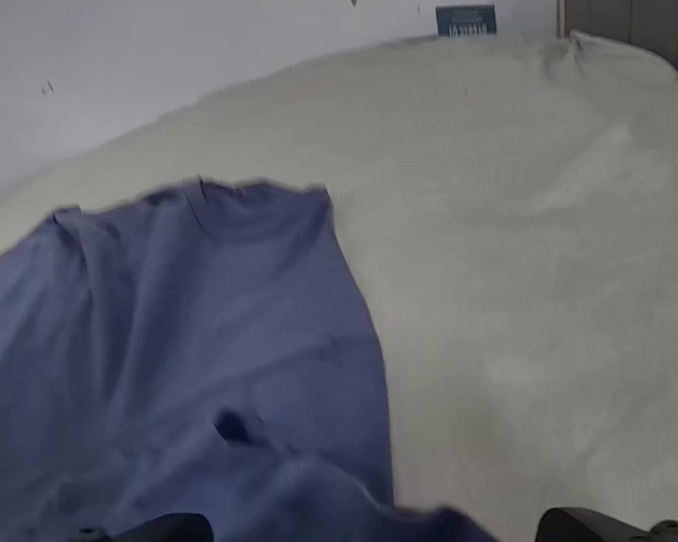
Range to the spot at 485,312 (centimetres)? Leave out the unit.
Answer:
20.5
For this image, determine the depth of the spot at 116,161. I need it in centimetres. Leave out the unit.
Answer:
69.1
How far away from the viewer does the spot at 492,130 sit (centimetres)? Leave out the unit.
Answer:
37.5
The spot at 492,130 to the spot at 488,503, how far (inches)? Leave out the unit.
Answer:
14.3
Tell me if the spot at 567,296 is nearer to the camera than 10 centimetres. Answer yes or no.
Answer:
no
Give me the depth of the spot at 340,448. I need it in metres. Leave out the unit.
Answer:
0.161
